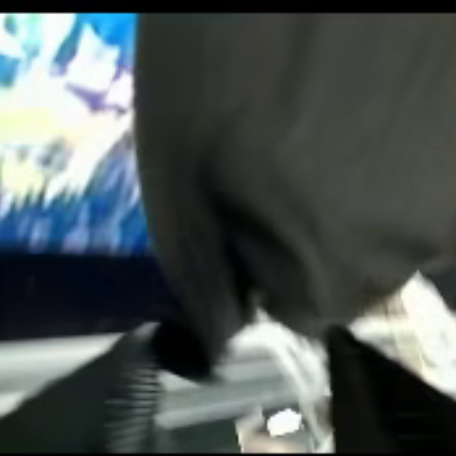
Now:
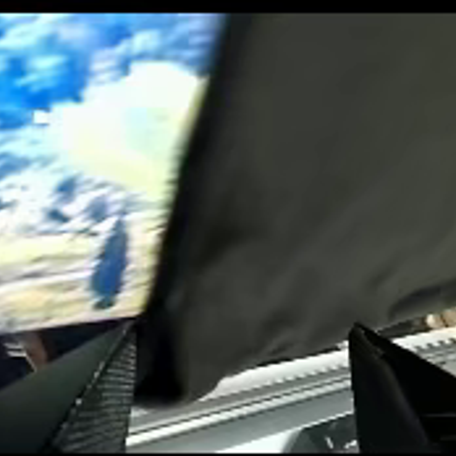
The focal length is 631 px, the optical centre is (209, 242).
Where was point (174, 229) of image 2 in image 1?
moved
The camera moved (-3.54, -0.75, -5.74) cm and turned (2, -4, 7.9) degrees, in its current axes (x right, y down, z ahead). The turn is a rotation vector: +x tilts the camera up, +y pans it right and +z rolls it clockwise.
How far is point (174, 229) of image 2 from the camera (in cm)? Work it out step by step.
Same point in image 1: it moved, so can't triangulate
Estimated depth ≈ 22.1 cm
